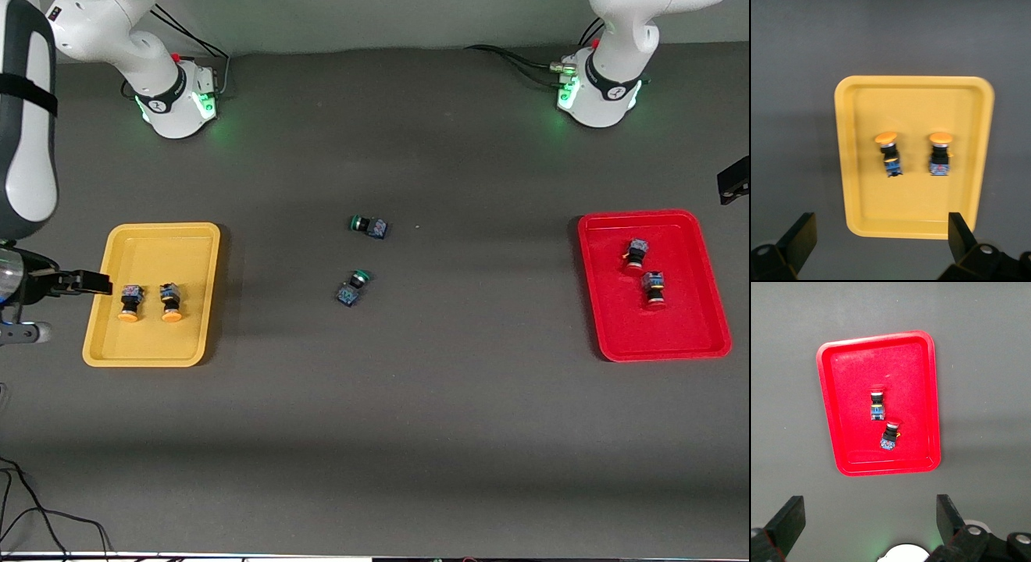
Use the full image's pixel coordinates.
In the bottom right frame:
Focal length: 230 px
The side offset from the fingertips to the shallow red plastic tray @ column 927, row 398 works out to 10.8 cm to the right.
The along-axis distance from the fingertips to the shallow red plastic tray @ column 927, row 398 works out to 38.1 cm.
